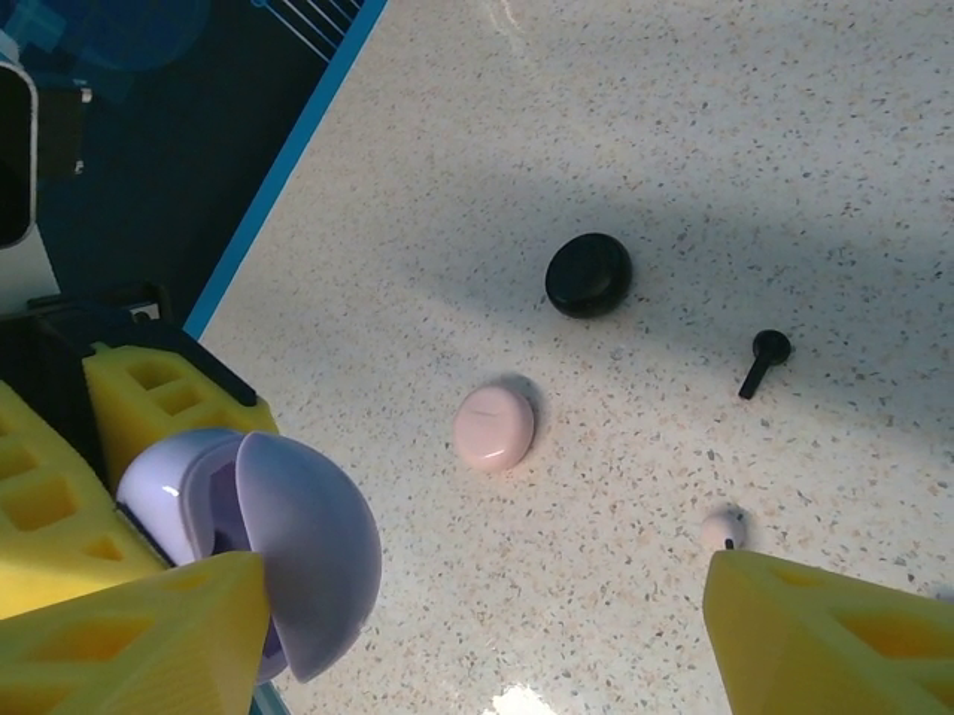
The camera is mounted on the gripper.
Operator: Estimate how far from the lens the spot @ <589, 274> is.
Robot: About 0.312m
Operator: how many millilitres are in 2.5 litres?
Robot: 2.5 litres is 2500 millilitres.
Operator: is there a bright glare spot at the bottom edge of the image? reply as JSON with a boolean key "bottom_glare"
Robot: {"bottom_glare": true}
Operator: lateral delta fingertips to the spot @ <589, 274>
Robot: Right by 0.056m
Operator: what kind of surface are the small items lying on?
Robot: pale speckled surface, terrazzo-like
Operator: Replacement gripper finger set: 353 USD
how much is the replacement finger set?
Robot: 353 USD
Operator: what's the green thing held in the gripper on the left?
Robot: It's not green, it's a light purple rounded object with an opening in it.
